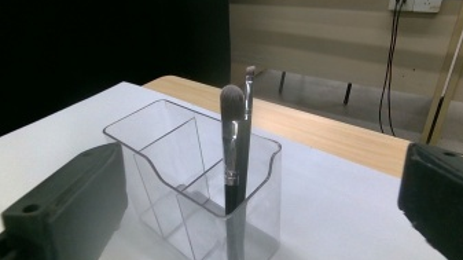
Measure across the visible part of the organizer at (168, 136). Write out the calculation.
True size ≈ 15.3 cm
Edge pixels: (129, 116), (278, 237)
Size in the image = √((278 − 129)² + (237 − 116)²) = 192 px
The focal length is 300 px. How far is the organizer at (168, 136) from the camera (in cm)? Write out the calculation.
Distance from the camera = focal length × true size ÷ size in the image = 300 × 15.3 ÷ 192 = 23.9 cm
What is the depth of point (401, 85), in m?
1.31
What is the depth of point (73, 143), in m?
0.40
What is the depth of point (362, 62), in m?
1.35
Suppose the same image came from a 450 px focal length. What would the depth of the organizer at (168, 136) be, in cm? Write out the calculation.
Distance from the camera = focal length × true size ÷ size in the image = 450 × 15.3 ÷ 192 = 35.9 cm
